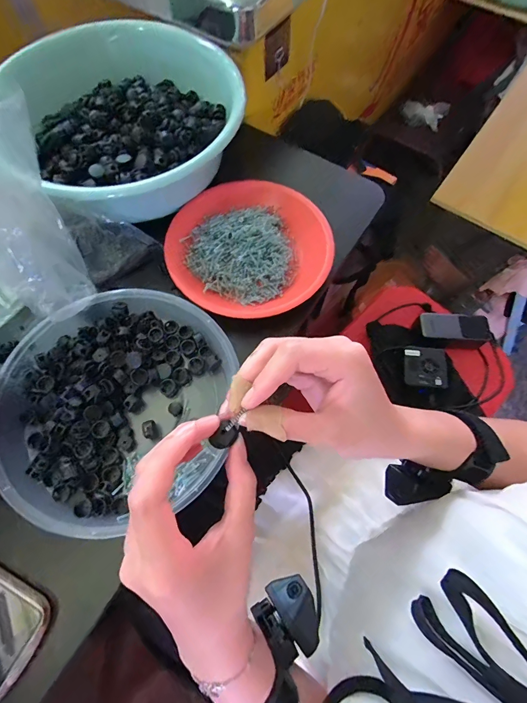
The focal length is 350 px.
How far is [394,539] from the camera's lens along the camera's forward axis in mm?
281

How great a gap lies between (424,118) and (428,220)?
0.334 meters

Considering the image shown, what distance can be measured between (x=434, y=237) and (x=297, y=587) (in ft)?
4.400

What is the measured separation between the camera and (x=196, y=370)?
0.382 metres

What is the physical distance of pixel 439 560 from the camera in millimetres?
235

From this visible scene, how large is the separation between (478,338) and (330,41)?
1.125 metres

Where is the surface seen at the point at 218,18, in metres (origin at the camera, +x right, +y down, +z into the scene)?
(-0.057, -0.414, 0.435)

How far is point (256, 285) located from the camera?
41.5 centimetres

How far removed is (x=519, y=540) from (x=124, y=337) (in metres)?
0.366

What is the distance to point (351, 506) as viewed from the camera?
0.406 meters

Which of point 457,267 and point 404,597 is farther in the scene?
point 457,267

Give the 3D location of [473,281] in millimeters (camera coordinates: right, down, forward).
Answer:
(783, -262, 1301)

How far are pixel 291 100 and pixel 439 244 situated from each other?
884 mm

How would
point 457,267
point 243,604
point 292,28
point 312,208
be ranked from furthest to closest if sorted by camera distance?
point 457,267 > point 292,28 > point 312,208 > point 243,604

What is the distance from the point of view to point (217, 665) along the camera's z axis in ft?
0.691

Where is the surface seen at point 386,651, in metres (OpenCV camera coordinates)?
(0.078, 0.191, 0.223)

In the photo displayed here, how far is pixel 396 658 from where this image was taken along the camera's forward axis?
0.215 m

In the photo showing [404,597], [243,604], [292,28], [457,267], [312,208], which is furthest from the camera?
[457,267]

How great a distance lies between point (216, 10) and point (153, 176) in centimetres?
24.2

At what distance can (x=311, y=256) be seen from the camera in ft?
1.391

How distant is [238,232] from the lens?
41.8 cm

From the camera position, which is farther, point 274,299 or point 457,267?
point 457,267

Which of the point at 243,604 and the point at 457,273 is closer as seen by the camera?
the point at 243,604
